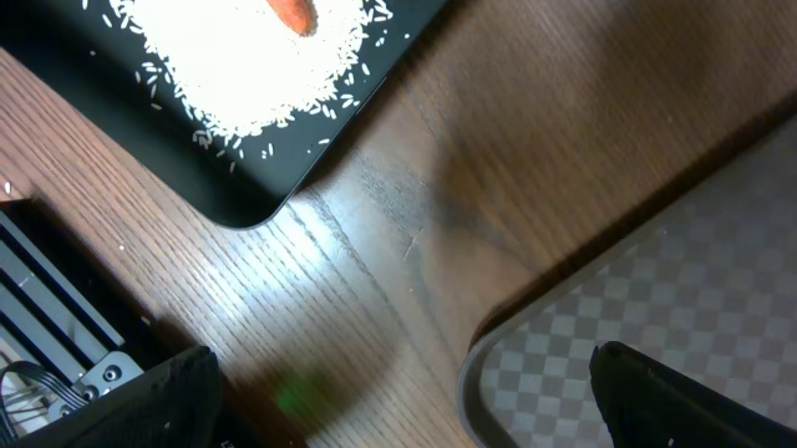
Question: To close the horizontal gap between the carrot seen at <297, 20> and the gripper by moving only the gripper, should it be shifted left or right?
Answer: Left.

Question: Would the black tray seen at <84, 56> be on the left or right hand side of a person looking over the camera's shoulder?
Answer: Left.

